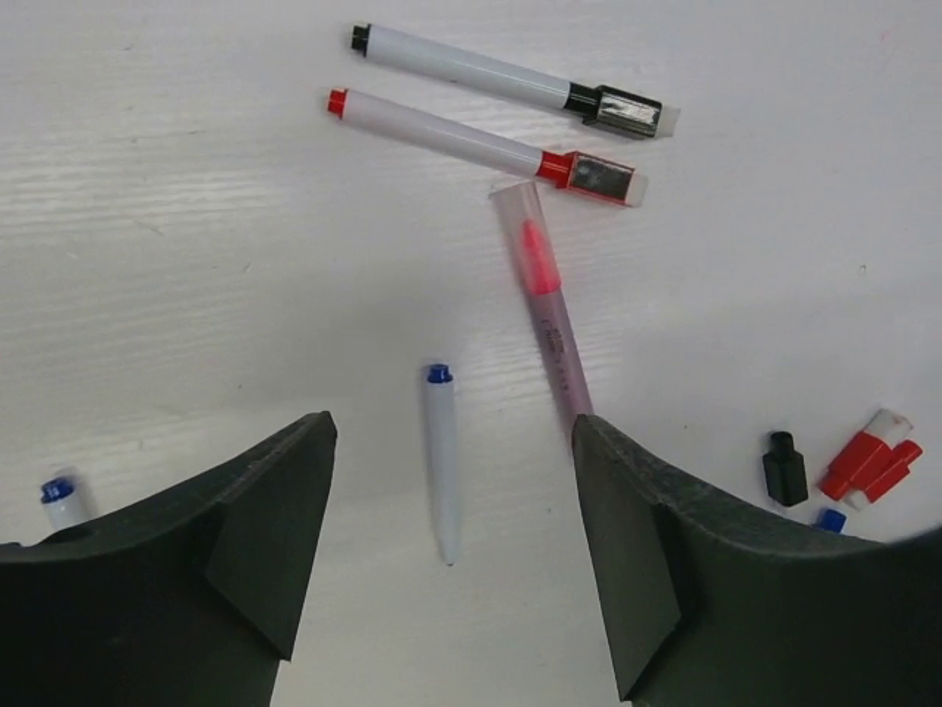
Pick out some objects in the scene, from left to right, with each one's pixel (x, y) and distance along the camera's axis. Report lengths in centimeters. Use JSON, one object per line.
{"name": "blue marker cap", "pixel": [59, 488], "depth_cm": 19.3}
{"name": "blue marker", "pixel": [61, 500], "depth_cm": 19.5}
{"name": "blue marker cap", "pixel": [439, 373], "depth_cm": 21.0}
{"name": "blue marker", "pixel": [439, 394], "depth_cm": 21.2}
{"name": "pink highlighter pen", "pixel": [518, 208], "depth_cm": 20.4}
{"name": "red whiteboard marker", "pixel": [580, 173], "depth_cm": 19.6}
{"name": "red marker cap", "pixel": [586, 174], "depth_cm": 19.7}
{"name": "black marker cap", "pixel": [624, 114], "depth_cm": 19.3}
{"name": "black marker cap", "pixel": [783, 466], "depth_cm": 25.0}
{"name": "red marker cap", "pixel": [907, 452], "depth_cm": 26.4}

